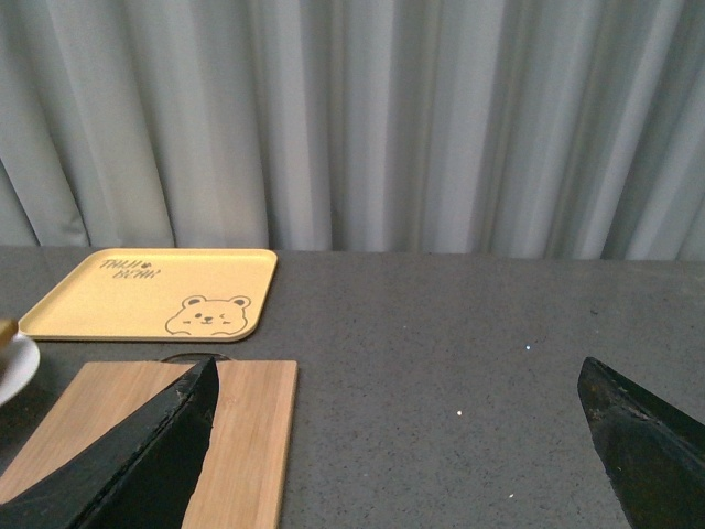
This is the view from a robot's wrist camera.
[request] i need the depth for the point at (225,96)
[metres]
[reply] approx. 0.622 metres
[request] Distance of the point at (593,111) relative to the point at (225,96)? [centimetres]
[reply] approx. 54.3 centimetres
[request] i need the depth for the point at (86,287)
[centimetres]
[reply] approx. 65.3 centimetres
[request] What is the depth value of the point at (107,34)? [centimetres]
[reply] approx. 57.7 centimetres
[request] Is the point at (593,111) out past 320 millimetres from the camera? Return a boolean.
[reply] true
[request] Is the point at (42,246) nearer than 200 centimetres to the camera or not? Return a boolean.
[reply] true
